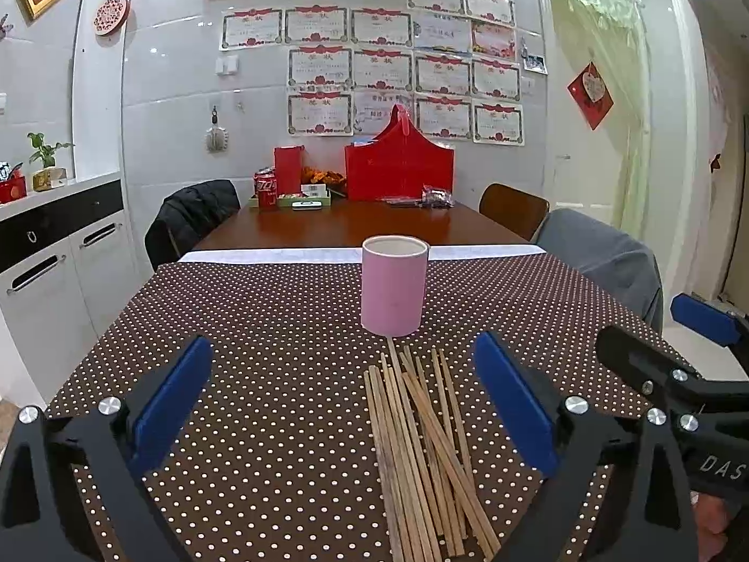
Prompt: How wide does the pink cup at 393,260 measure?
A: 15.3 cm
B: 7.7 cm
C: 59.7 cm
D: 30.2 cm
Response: B

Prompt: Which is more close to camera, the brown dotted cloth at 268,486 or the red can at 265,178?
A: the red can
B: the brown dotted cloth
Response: B

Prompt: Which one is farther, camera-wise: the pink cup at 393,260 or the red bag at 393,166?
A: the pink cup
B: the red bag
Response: B

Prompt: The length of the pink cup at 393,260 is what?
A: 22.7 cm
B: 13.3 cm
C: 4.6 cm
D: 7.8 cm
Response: B

